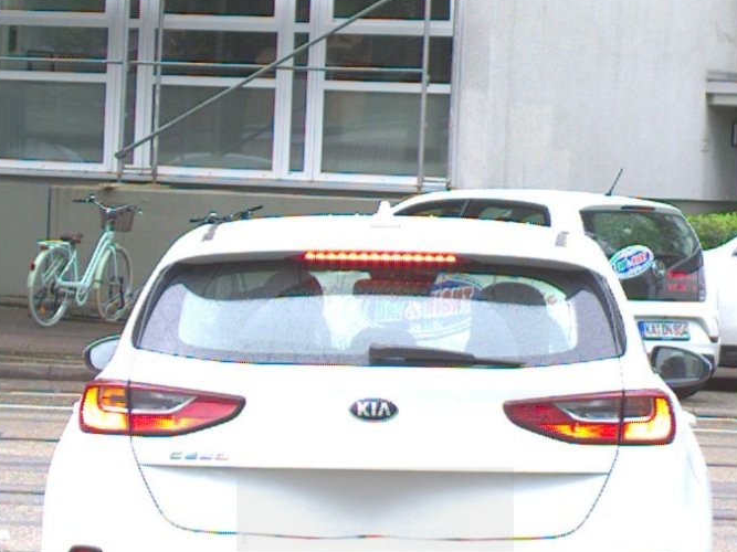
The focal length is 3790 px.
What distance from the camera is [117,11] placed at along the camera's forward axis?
37.1 m

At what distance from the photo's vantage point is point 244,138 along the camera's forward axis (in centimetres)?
3704

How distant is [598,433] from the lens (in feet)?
31.1

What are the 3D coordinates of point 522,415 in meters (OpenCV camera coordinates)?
(0.39, 0.35, 9.62)

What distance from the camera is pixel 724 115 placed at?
4086cm

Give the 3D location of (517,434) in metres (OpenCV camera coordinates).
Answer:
(0.38, 0.40, 9.67)

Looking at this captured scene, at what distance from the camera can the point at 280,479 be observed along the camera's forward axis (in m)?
9.65

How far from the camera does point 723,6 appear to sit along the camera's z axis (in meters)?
40.6

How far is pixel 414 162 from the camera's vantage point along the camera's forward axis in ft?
119

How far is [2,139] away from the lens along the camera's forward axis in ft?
124

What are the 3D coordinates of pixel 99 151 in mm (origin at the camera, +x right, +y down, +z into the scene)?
(-2659, -1228, 37525)

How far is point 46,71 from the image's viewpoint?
3755cm
